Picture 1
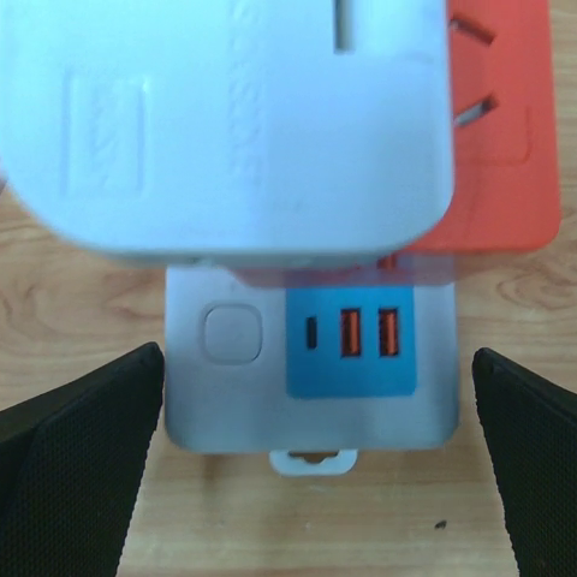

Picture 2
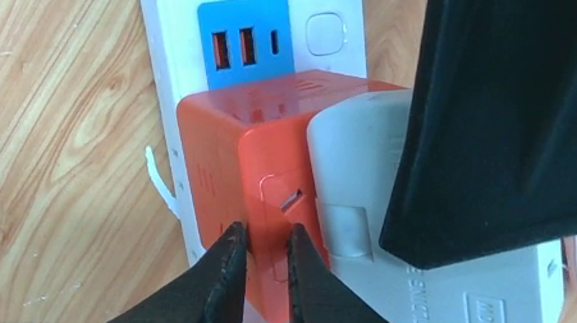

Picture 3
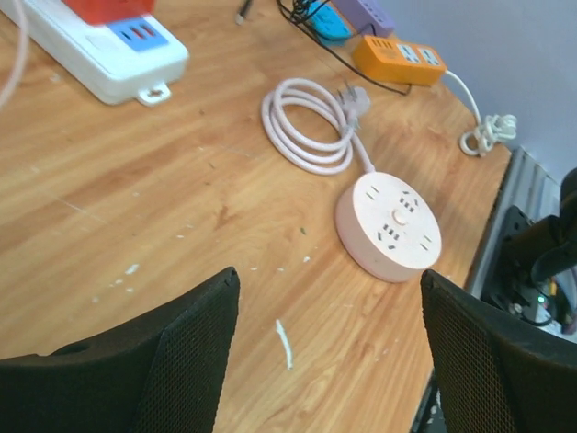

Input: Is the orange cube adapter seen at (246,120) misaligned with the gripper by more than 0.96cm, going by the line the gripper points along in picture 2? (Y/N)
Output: Y
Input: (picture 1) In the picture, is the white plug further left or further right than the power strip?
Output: left
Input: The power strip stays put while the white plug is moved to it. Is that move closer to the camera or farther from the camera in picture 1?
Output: farther
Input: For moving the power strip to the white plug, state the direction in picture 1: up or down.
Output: up
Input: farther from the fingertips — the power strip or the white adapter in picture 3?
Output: the power strip
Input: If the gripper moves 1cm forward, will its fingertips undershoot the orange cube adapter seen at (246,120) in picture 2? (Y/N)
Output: Y
